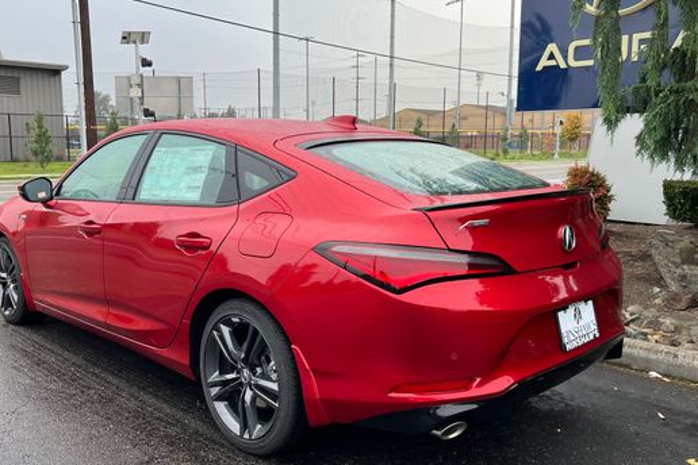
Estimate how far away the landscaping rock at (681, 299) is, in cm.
534.8
